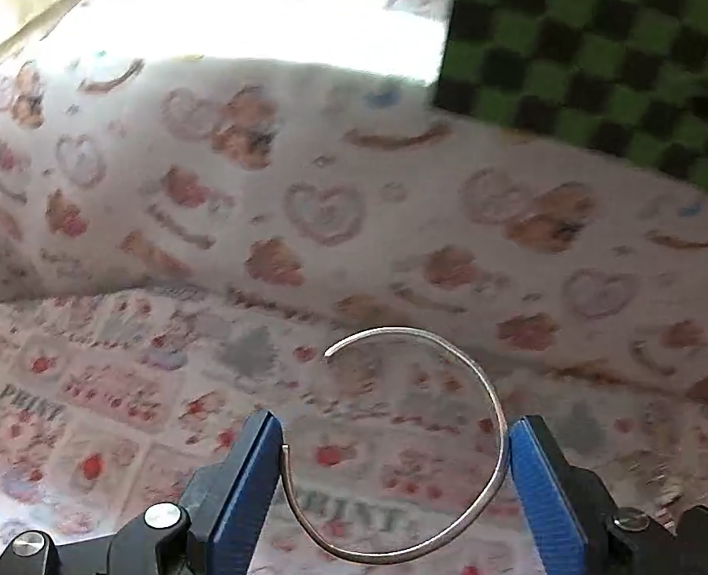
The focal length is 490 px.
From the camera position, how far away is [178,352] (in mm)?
239

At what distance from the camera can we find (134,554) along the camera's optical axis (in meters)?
0.07

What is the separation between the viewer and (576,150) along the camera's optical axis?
0.16 meters

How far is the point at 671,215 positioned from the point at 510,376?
0.12 m

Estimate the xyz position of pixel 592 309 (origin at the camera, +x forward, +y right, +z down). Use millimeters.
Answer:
(213, 115, 10)

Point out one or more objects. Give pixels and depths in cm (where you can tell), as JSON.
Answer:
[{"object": "thin silver open bangle", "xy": [456, 528]}, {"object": "patterned cloth", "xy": [39, 419], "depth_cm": 20.6}, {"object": "green checkered board", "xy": [693, 1], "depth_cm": 9.3}]

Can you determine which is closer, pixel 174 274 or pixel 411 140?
pixel 411 140

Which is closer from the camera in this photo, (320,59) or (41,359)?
(320,59)

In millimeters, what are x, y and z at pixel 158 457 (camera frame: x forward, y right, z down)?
(196, -89, 75)

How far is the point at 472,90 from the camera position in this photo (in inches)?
5.37

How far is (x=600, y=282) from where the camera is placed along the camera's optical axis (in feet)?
0.66

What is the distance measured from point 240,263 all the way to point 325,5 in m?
0.14

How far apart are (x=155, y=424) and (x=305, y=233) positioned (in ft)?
0.38

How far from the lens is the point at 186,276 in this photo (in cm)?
26.1

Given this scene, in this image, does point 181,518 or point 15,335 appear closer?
point 181,518

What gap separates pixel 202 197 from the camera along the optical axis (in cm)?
22.2

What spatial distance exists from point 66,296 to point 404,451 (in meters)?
0.23

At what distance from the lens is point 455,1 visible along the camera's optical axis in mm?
118
